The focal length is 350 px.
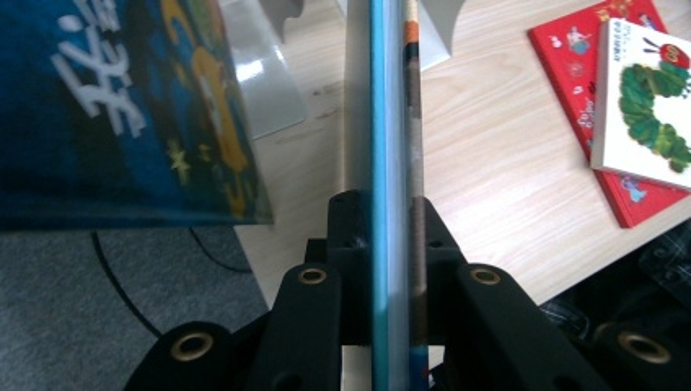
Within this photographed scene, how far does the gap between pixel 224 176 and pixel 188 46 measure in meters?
0.073

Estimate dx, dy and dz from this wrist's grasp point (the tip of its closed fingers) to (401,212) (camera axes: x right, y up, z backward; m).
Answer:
(0.001, 0.003, 0.041)

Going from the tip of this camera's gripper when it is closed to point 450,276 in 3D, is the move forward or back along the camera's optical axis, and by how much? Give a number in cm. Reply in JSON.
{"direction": "back", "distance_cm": 3.4}

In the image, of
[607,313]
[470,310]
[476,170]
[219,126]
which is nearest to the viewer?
[470,310]

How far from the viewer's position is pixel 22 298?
824 millimetres

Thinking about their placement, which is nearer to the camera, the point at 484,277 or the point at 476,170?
the point at 484,277

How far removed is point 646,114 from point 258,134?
1.366 ft

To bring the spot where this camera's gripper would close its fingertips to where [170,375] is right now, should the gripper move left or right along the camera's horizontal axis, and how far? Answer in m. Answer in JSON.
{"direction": "left", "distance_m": 0.036}

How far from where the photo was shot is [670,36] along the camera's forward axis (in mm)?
411

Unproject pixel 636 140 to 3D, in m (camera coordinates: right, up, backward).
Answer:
(0.315, 0.058, -0.377)

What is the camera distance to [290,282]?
0.239 ft

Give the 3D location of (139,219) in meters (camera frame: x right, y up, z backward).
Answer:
(-0.060, -0.007, -0.102)

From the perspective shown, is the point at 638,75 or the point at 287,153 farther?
the point at 638,75

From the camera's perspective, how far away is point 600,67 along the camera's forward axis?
1.295 feet

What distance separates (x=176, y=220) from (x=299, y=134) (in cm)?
22.3

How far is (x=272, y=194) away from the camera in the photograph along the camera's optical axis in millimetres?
326

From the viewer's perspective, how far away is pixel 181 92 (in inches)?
6.37

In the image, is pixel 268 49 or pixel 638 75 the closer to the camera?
pixel 268 49

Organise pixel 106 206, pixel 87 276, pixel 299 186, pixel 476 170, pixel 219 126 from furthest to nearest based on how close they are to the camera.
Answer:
pixel 87 276
pixel 476 170
pixel 299 186
pixel 219 126
pixel 106 206

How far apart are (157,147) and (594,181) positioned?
43.6 centimetres

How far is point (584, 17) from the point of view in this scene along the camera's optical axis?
0.404m

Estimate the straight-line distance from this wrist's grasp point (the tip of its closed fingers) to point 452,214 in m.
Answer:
0.263

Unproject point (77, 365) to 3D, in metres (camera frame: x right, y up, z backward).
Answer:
(-0.630, -0.404, -0.827)

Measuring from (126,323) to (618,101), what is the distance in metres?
1.043

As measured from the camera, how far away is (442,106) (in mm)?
369

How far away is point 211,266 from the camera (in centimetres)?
90.6
